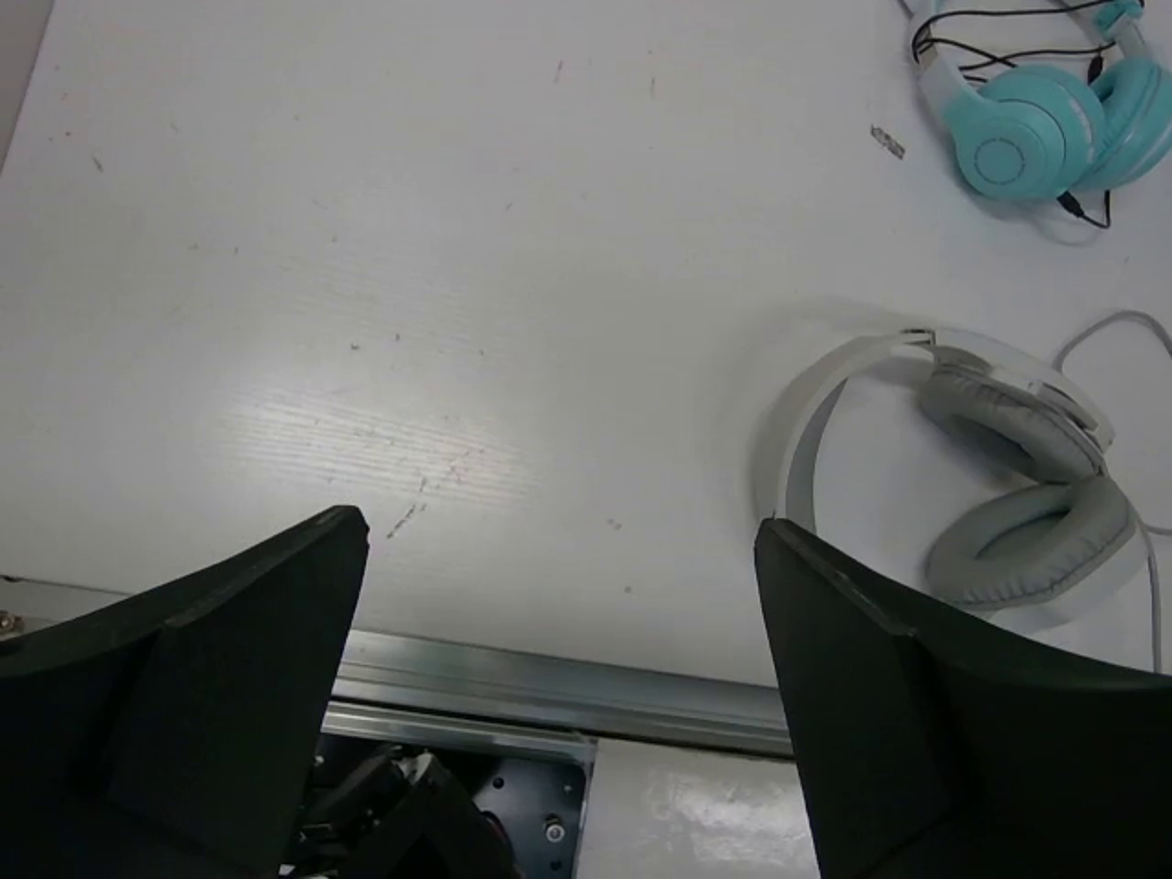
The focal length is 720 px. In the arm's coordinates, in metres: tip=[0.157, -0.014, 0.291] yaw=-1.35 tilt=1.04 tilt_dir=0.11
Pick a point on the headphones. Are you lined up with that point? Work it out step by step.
Headphones: at (1039, 553)
Where the gripper would land, going straight down: (492, 543)
Gap right in the picture: about 0.296 m
Gap up in the picture: about -0.005 m
Picture right, in the arm's axes = (cos(yaw), sin(yaw)) = (cos(-1.35), sin(-1.35)) = (0.219, -0.976)
Picture up, in the arm's axes = (-sin(yaw), cos(yaw)) = (0.976, 0.219)
Move = gap right * picture right + gap up * picture up = 0.296 * (0.219, -0.976) + (-0.005) * (0.976, 0.219) = (0.060, -0.290) m
Target = tip + move = (0.157, -0.014) + (0.060, -0.290) = (0.217, -0.304) m
Length of the move = sqrt(0.060^2 + (-0.290)^2) = 0.296 m
Lined up (within 0.02 m)? 0.296 >= 0.02, so no
